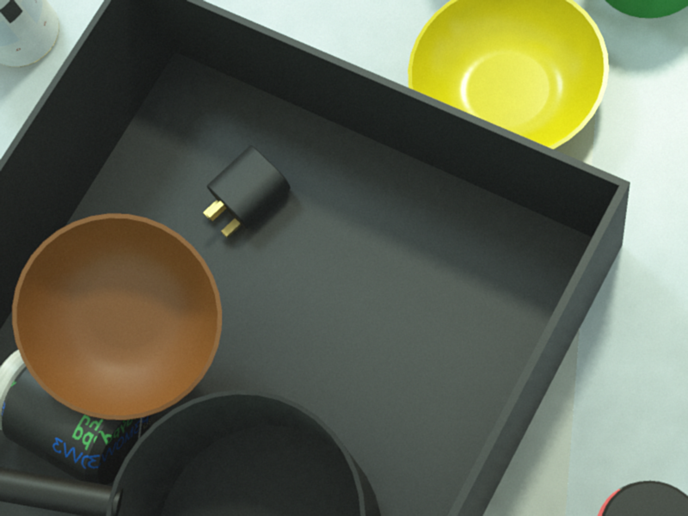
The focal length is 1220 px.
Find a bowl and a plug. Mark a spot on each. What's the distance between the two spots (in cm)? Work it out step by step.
Bowl: pixel (117, 316), depth ~ 86.2 cm
Plug: pixel (246, 189), depth ~ 91.9 cm
Gap in the image plane ~ 12.7 cm
Depth gap = 91.9 - 86.2 = 5.7 cm
Straight-line distance = sqrt(gap in the image plane**2 + depth gap**2) = sqrt(12.7**2 + 5.7**2) = 13.9 cm
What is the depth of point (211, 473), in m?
0.881
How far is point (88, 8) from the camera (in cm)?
103.9
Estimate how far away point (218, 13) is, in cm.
87.4
